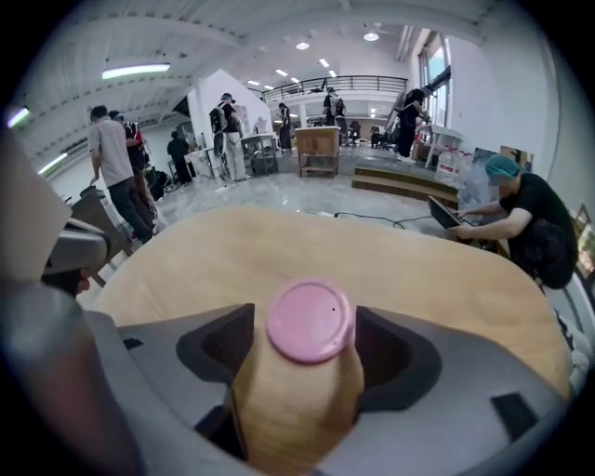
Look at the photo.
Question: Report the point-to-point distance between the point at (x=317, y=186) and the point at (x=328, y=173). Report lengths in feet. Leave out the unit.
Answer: 2.0

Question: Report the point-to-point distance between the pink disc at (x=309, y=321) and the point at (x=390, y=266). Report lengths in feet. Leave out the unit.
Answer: 0.4

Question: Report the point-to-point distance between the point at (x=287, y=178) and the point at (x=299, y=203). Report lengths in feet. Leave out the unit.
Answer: 3.5

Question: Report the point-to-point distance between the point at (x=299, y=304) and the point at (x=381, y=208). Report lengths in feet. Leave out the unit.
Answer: 4.5

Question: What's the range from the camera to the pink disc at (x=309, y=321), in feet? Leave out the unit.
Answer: 0.4

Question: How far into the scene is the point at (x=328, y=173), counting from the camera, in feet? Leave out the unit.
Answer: 7.1

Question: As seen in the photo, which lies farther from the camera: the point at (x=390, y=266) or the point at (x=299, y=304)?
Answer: point at (x=390, y=266)

